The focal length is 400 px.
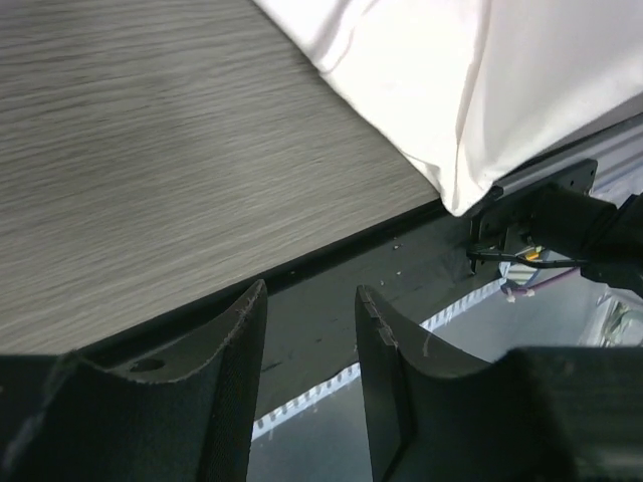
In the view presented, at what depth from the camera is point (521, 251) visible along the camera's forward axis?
0.42 m

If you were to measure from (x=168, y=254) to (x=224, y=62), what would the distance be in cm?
10.6

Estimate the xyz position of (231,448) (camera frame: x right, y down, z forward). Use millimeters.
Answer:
(-19, 44, 84)

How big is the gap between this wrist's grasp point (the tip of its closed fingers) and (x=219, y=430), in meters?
0.08

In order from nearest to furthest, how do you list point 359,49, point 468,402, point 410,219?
point 468,402, point 359,49, point 410,219

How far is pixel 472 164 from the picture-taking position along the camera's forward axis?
0.32m

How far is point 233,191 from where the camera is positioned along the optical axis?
226 millimetres

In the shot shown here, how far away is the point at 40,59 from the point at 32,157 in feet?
0.13

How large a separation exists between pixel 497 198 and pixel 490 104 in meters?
0.10

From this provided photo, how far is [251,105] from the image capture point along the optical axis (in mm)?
213

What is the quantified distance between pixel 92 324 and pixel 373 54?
224 millimetres

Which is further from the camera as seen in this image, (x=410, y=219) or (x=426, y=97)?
(x=410, y=219)

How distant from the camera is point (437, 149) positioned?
0.992 ft

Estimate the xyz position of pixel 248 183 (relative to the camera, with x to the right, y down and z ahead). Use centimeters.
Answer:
(-4.3, -3.5, 23.0)

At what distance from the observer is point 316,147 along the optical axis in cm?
24.5

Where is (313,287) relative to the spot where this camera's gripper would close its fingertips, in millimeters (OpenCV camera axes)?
(-3, 14, 140)

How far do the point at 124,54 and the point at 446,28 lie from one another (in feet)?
0.67

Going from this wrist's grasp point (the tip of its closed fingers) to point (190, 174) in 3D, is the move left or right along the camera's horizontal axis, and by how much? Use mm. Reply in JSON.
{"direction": "left", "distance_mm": 67}

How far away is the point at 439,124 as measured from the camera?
293 millimetres

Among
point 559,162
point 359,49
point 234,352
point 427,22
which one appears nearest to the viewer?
point 234,352

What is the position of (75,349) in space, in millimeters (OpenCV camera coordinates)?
(-133, 58, 211)

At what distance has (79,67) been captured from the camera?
0.17 metres

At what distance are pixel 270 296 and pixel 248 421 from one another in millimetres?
165

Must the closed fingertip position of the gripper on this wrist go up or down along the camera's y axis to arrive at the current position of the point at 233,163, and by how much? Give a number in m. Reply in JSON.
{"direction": "up", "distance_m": 0.063}

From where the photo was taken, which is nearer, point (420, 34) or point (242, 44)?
point (242, 44)

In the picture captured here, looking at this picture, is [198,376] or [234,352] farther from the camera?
[234,352]

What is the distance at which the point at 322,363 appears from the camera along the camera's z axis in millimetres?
326
